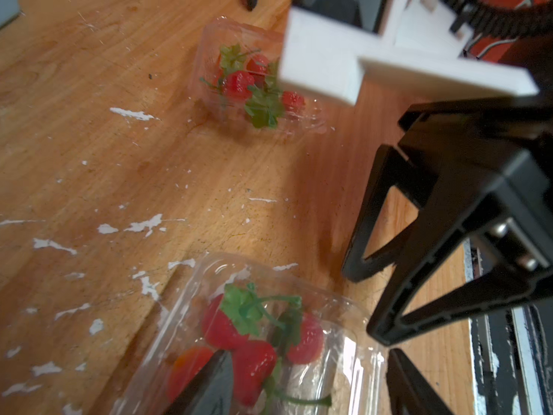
The container near 335,351, relative to the gripper: left side or right side?
A: right
B: left
A
How far is it, along the gripper's heading, from the fingertips to the container near 335,351?
A: 6.8 cm
B: 4.0 cm
B
